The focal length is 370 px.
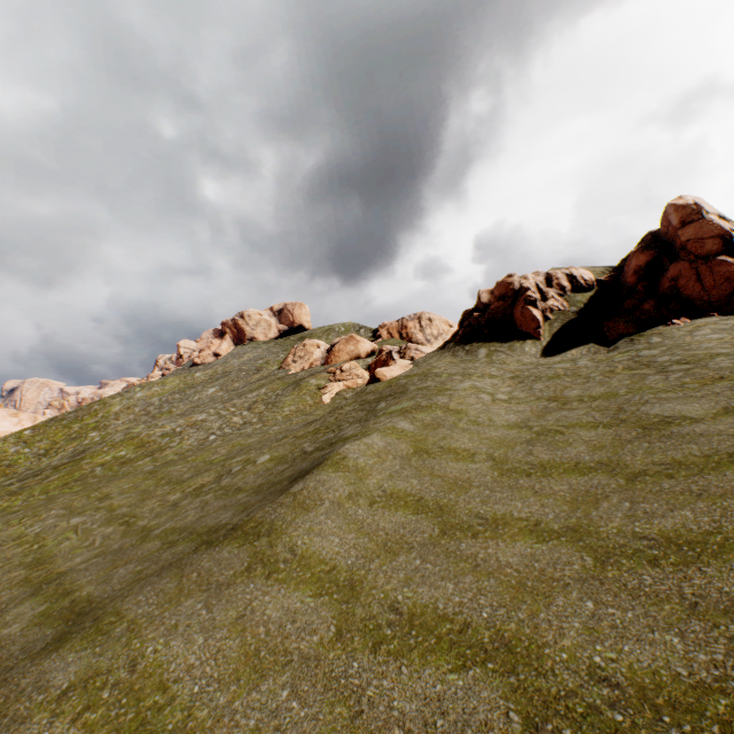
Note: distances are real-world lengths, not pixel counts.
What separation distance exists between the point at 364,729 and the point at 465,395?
14584mm

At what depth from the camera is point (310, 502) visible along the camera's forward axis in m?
10.1

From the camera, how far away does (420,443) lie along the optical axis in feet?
43.2

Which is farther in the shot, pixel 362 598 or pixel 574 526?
pixel 574 526

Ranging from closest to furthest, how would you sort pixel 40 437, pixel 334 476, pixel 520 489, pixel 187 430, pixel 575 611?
pixel 575 611
pixel 520 489
pixel 334 476
pixel 187 430
pixel 40 437

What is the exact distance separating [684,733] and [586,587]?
2.25 metres

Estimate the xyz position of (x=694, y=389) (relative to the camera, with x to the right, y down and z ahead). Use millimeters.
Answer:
(10860, 742, 12172)

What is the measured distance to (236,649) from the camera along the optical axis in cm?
586

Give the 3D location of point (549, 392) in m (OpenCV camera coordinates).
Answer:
(8.31, 1.17, 16.67)

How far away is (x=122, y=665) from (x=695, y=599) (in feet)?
27.8

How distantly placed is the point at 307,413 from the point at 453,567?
112ft

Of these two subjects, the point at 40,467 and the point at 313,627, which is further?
the point at 40,467

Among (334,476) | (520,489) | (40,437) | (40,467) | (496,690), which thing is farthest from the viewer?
(40,437)

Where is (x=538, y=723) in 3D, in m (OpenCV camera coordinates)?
(1.74, 3.62, 3.73)

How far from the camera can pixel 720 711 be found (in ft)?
10.9

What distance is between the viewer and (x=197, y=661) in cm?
577

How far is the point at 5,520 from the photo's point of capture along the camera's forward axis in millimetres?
22031

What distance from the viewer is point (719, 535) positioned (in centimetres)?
567

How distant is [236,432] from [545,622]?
36.5 meters

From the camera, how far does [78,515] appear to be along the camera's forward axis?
1966 cm

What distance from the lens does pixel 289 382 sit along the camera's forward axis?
54.8 metres

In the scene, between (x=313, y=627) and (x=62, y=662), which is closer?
(x=313, y=627)

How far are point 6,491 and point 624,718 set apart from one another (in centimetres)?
4863
